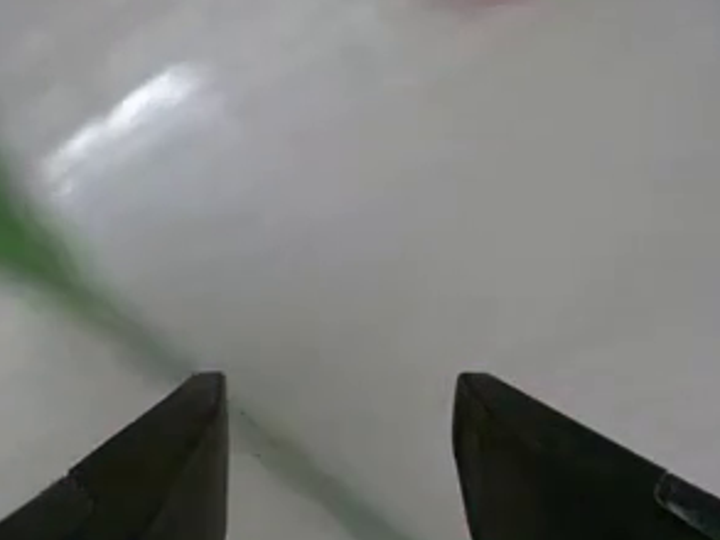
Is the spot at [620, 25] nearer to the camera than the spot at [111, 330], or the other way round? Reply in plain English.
The spot at [111, 330] is the nearer one.
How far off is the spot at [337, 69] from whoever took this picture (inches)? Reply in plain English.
9.5 inches or so.
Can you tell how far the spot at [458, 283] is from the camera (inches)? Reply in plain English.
Around 9.9 inches.
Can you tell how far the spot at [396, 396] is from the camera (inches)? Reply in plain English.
It's 9.7 inches away.
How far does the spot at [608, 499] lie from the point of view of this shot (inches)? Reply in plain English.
Maybe 2.8 inches.
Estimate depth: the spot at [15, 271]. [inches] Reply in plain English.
Around 8.6 inches.
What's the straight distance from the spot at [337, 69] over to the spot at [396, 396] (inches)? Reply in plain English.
Around 4.0 inches, point to point.
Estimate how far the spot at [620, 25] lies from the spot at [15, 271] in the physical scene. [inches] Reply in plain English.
Close to 7.9 inches.
